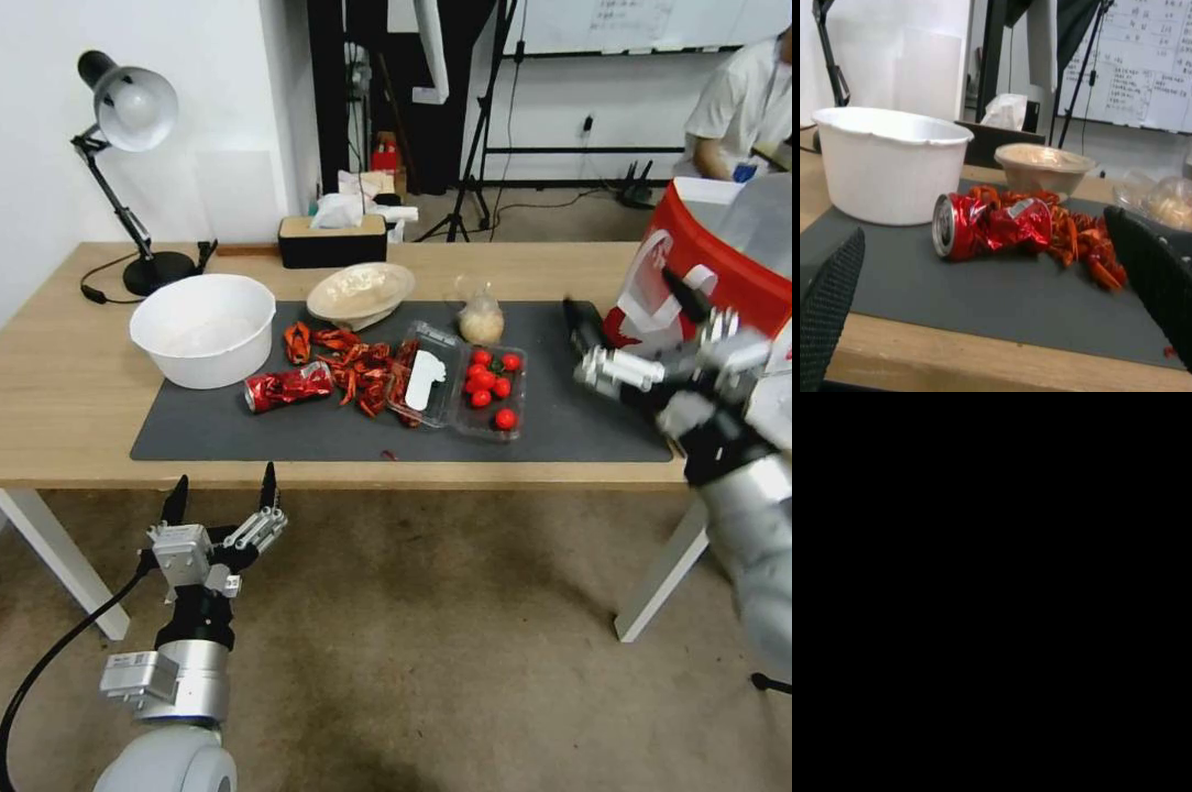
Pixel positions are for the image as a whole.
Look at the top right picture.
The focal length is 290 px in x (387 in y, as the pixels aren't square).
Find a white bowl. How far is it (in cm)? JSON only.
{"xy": [890, 163], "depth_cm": 32.8}
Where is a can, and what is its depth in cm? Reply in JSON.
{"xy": [992, 225], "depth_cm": 31.4}
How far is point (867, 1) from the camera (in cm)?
73.9
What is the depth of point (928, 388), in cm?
19.3
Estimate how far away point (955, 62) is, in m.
0.72
